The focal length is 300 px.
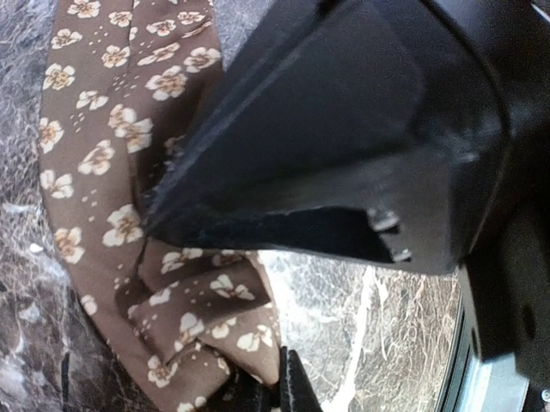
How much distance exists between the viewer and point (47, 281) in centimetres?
6.7

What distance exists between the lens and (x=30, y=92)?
2.69 inches

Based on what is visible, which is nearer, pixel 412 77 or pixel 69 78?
pixel 412 77

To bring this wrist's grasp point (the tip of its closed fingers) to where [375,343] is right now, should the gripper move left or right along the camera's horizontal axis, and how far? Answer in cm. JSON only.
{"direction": "right", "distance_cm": 5.1}

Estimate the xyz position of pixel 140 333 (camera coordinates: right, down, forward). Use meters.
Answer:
(-0.037, 0.037, 0.075)

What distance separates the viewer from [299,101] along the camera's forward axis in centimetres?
3.2

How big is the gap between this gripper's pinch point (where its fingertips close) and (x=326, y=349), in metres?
0.031

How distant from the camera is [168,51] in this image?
9.3 cm

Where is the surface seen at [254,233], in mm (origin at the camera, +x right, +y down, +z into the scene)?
(-3, 7, 76)

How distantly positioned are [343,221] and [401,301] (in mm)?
100

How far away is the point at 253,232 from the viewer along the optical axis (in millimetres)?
76

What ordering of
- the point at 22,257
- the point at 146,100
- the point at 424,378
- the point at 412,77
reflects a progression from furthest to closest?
the point at 424,378
the point at 146,100
the point at 22,257
the point at 412,77

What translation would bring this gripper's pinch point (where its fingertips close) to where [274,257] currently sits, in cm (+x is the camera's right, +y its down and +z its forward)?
(0.0, -3.6, 1.4)

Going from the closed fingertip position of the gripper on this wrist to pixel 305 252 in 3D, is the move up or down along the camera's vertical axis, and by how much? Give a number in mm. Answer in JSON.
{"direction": "up", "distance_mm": 42}

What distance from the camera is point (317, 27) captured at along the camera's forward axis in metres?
0.033

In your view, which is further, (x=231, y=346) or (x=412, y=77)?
(x=231, y=346)

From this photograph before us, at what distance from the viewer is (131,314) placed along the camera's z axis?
0.076 metres

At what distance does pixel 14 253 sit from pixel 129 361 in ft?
0.153

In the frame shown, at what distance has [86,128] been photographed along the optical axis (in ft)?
0.253

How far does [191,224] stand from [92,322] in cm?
4.6

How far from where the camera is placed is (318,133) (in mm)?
30

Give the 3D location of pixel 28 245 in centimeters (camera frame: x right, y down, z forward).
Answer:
(-6.9, 1.1, 6.5)

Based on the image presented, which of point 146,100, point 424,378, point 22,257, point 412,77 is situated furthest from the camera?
point 424,378

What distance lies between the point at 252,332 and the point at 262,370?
12 millimetres

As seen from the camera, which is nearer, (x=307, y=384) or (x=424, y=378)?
(x=307, y=384)
